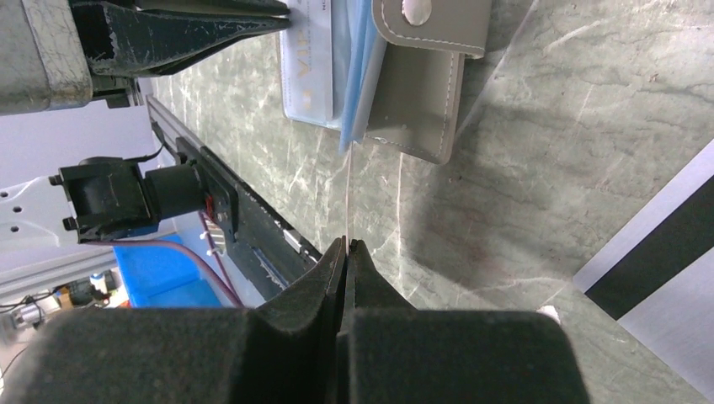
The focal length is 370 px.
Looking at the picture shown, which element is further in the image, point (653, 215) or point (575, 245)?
point (575, 245)

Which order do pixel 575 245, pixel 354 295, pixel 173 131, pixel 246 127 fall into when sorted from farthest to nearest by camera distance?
pixel 173 131
pixel 246 127
pixel 575 245
pixel 354 295

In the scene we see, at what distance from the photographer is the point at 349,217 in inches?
9.27

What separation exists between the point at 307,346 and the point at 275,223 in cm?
30.2

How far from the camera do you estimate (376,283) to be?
0.310 ft

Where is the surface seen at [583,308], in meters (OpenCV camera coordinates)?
(0.082, 0.040, 0.135)

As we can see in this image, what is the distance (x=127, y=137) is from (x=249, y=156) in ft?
1.490

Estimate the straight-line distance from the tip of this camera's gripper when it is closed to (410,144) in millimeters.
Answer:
52

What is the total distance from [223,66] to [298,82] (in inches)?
6.49

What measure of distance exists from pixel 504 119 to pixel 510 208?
0.036 metres

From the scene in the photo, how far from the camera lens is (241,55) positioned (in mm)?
309

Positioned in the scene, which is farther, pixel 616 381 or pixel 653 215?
pixel 616 381

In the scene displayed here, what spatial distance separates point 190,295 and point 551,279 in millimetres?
621

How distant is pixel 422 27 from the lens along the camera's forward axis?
0.115 meters

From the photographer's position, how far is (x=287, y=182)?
30.1cm

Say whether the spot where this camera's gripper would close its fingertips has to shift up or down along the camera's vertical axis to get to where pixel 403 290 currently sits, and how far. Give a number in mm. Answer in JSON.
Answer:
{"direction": "down", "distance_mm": 35}

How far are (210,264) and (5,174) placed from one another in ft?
1.160

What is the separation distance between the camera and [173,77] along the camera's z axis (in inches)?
19.25

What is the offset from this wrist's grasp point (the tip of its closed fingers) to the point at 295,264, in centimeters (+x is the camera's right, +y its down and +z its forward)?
(-5.7, 4.0, 18.3)

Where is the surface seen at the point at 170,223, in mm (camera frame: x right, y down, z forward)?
(-368, 44, 692)

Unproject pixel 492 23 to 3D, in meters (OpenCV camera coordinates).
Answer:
(0.048, -0.066, 0.134)

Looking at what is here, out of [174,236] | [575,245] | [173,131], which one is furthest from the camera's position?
[174,236]

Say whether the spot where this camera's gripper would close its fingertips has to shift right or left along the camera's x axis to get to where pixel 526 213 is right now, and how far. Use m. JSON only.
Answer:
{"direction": "right", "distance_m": 0.070}

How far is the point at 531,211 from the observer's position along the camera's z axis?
0.141m

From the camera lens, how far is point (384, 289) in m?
0.091

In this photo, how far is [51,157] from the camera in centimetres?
59.9

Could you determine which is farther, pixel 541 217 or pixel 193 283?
pixel 193 283
